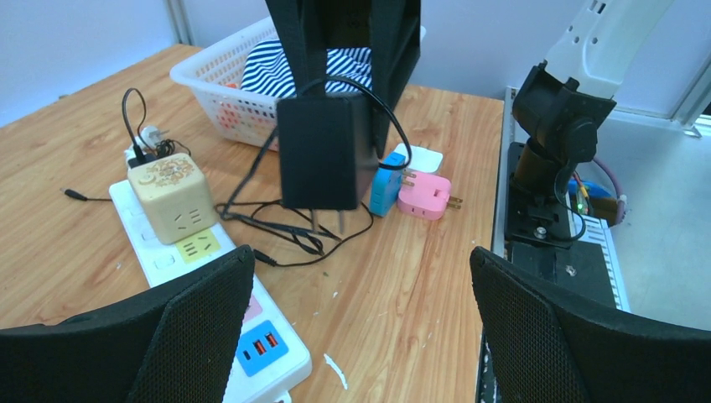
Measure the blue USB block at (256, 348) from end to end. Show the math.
True size ≈ 3.3 cm
Opposite edges: (239, 360), (278, 335)
Size in pixels = sqrt((278 - 239)^2 + (360 - 335)^2) = 46 px
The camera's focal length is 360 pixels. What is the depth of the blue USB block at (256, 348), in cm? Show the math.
Distance = focal length * true size / size in pixels = 360 * 3.3 / 46 = 25.8 cm
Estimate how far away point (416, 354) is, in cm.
30.4
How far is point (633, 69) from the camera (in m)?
0.603
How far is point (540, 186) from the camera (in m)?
0.427
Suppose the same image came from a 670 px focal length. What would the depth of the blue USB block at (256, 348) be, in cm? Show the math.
Distance = focal length * true size / size in pixels = 670 * 3.3 / 46 = 48.1 cm
